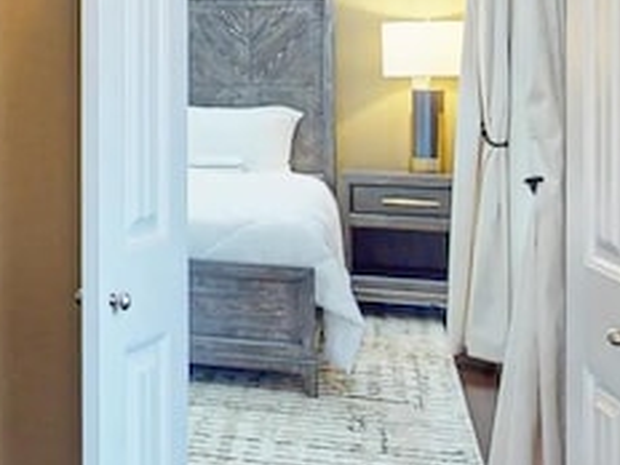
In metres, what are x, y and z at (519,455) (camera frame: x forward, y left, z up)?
(3.07, -0.58, -0.62)

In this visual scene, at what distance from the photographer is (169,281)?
2179 millimetres

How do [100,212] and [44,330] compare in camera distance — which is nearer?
[100,212]

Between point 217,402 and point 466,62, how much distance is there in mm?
1735

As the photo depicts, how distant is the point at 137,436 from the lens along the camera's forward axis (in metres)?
2.11

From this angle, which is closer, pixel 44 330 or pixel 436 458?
pixel 44 330

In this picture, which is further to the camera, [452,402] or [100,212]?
[452,402]

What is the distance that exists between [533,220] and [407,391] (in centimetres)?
154

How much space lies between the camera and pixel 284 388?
4329 millimetres

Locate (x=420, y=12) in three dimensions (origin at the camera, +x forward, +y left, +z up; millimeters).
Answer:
(5857, -637, 1286)

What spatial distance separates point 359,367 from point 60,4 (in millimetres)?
2888

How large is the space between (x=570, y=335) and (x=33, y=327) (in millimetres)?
1185

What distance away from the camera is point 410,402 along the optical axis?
4304 mm

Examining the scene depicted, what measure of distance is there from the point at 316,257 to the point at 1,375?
2039 millimetres

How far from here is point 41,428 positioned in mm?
2305

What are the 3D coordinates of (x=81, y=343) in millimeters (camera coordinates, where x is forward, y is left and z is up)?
(2140, 490, -236)

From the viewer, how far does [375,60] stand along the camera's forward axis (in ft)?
19.4

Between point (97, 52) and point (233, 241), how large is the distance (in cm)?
233

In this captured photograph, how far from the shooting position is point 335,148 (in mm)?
5928

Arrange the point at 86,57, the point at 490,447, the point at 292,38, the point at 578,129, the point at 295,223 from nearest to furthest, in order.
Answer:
the point at 86,57 → the point at 578,129 → the point at 490,447 → the point at 295,223 → the point at 292,38

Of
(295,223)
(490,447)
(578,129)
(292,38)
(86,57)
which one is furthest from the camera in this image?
(292,38)

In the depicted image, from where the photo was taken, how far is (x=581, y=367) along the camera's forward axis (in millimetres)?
2243

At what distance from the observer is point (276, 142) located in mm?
5616
